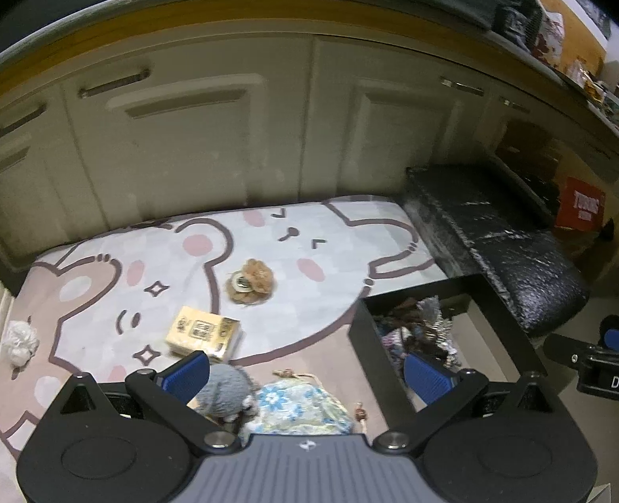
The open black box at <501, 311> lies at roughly 323 mm from the camera.
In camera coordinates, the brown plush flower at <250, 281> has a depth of 348 mm.
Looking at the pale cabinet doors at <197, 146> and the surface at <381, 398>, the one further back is the pale cabinet doors at <197, 146>.
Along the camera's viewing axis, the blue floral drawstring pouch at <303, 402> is 263 mm out.
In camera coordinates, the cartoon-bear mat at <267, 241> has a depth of 446 mm.
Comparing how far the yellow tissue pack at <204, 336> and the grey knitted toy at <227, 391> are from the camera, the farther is the yellow tissue pack.
